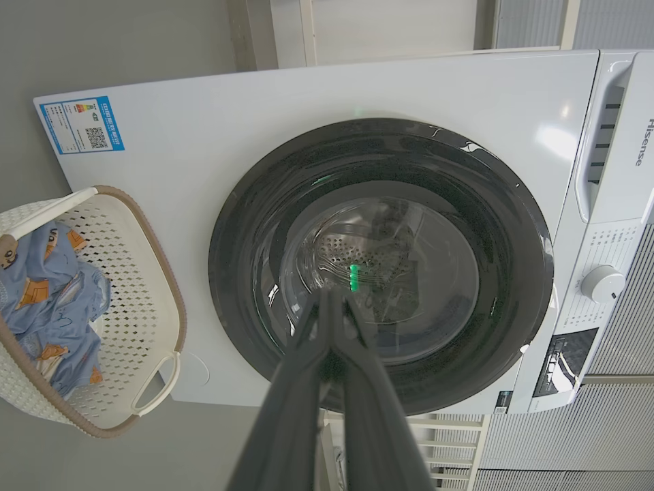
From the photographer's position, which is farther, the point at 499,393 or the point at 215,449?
the point at 215,449

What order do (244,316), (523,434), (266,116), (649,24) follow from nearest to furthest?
(266,116) → (244,316) → (649,24) → (523,434)

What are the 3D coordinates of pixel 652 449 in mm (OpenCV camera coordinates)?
(1712, 1078, 1639)

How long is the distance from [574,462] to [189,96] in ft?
8.012

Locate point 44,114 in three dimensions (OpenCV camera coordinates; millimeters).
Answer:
(-361, -167, 424)

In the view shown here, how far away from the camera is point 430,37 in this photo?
0.950 metres

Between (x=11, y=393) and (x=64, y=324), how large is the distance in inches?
3.58

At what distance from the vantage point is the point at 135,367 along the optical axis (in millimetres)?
503

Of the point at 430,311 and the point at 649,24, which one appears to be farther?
the point at 649,24

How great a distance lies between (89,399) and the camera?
0.453 meters

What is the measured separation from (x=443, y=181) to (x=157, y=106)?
1.144 feet

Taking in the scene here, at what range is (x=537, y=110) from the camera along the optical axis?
1.128ft

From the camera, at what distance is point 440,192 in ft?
1.314

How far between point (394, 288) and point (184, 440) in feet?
2.111

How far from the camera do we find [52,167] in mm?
465

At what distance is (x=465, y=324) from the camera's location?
19.33 inches

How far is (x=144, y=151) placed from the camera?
0.428 meters

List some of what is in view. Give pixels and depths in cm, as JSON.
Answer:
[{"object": "door", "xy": [382, 150], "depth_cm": 36.8}, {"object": "knob", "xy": [602, 281], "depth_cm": 43.3}]
